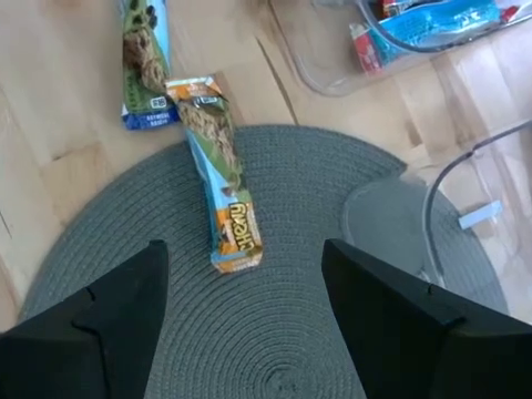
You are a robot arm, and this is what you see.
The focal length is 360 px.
> I need the distance from the fingertips to the orange-blue bar at 223,205. Reply in plain English.
0.128 m in a straight line.
> Estimate the left/right move needed to align the gripper with the green-blue bar at 146,55. Reply in plain English.
0.059 m left, roughly.
> If the gripper moves 0.1 m in the direction it points, is it still short of the green-blue bar at 146,55, or not? True or false?
true
